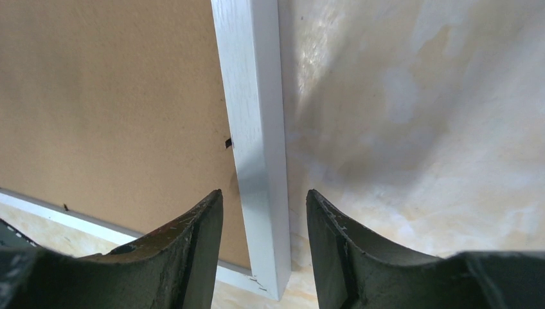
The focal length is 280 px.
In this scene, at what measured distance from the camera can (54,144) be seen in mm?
225

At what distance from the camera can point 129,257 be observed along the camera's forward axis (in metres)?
0.062

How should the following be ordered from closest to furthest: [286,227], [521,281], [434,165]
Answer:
[521,281], [434,165], [286,227]

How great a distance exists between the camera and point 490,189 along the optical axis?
123 mm

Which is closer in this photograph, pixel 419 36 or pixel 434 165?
pixel 419 36

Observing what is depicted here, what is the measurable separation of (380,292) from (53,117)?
0.823ft

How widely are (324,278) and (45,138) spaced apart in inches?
9.82

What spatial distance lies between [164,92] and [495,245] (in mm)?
189

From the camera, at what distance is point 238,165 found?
0.142 meters

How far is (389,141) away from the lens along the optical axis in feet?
0.432

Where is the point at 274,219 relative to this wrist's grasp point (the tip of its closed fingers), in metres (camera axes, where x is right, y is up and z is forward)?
(0.005, -0.015, 0.008)

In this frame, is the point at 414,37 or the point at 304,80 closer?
the point at 414,37

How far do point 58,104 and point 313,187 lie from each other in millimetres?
191

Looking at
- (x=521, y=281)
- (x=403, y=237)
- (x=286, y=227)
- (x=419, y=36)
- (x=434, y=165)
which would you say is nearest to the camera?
(x=521, y=281)

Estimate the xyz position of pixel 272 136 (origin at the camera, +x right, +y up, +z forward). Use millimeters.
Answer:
(0, 10, 138)

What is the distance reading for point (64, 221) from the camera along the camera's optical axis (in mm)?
276

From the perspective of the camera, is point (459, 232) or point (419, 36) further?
point (459, 232)

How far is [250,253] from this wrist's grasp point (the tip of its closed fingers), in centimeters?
4.7

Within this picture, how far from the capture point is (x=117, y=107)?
0.177 metres

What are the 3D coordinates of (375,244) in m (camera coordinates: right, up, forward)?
(0.029, -0.025, 0.078)

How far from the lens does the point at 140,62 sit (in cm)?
15.3

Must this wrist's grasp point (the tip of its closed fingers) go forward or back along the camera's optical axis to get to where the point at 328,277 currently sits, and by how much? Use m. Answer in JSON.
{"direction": "back", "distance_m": 0.056}

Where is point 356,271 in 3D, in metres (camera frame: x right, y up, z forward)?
(0.019, -0.027, 0.064)

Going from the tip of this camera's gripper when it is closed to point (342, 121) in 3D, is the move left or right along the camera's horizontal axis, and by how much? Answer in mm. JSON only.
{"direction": "right", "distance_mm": 38}

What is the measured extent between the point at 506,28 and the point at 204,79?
0.126 m

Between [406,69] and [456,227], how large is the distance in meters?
0.084

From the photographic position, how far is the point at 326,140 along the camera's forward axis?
5.69 inches
